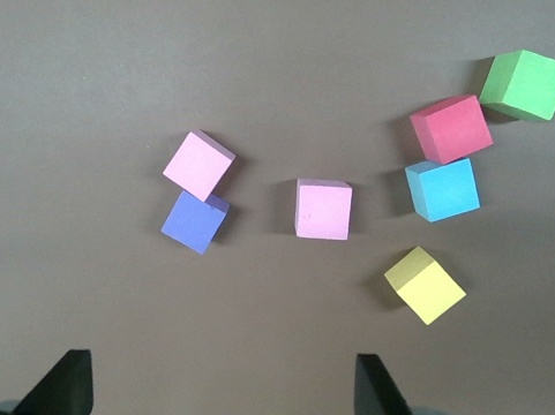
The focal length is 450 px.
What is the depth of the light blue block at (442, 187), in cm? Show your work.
Physical span ≈ 6.4 cm
Edge pixels: (437, 163), (450, 216)
Span in pixels = √((450 - 437)² + (216 - 163)²) = 55 px
Distance from the camera = focal length · physical span / span in pixels = 450 · 6.4 / 55 = 52.4 cm
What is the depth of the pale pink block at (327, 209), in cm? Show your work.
Physical span ≈ 6.2 cm
Edge pixels: (296, 207), (349, 211)
Span in pixels = √((349 - 296)² + (211 - 207)²) = 53 px
Distance from the camera = focal length · physical span / span in pixels = 450 · 6.2 / 53 = 52.6 cm
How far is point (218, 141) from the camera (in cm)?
57.4
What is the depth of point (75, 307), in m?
0.634
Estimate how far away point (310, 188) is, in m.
0.520
